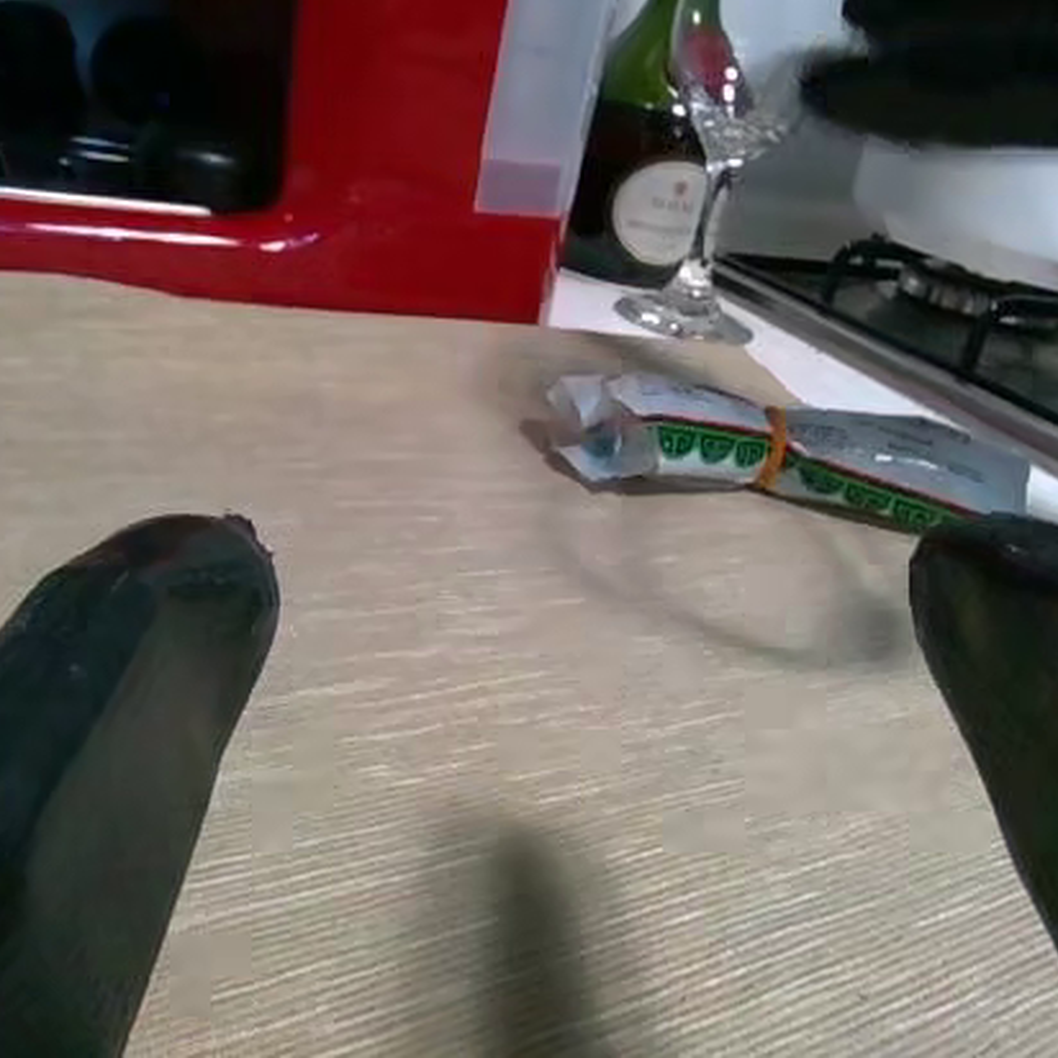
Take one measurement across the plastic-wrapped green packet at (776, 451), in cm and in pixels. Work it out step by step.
Actual size ≈ 13.5 cm
Edge pixels: (557, 419), (1024, 488)
Size in the image = √((1024 − 557)² + (488 − 419)²) = 472 px
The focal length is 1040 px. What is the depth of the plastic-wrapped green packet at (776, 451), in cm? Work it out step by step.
Depth = focal length × actual size / size in the image = 1040 × 13.5 / 472 = 29.7 cm
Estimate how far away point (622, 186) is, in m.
0.52
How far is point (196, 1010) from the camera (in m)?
0.12
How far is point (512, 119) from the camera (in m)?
0.36
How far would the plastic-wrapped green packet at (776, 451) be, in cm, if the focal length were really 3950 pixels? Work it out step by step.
Depth = focal length × actual size / size in the image = 3950 × 13.5 / 472 = 113.0 cm
